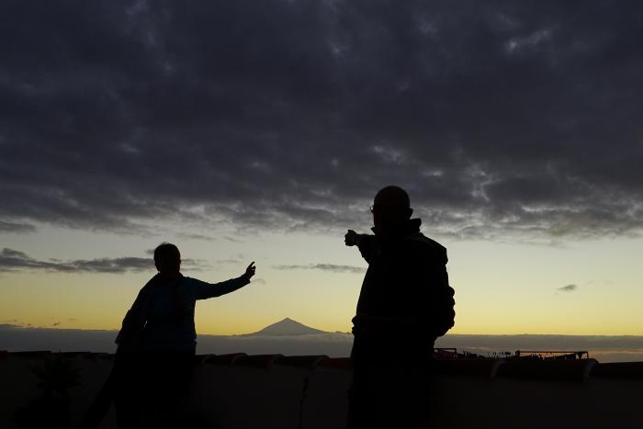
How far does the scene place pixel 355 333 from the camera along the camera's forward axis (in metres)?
3.35

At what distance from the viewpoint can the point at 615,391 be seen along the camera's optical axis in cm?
246

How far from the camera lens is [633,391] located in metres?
2.38

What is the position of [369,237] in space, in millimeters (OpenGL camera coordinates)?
(273, -130, -3547)

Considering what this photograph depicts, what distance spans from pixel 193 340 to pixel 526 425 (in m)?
3.54

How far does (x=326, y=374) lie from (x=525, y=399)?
6.16 ft

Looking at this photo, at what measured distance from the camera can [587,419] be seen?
254 cm

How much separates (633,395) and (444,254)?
3.69ft

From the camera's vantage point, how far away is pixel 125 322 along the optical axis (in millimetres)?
5680

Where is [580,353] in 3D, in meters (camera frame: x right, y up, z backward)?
(2.45, -1.31, -5.93)

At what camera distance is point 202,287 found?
5.63 meters

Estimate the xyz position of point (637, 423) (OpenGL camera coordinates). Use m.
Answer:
(1.18, -0.78, -2.34)

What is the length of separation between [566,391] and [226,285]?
11.8 ft

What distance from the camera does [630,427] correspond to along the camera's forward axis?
2.36m

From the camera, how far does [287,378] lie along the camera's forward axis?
16.5ft

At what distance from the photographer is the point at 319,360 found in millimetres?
4730
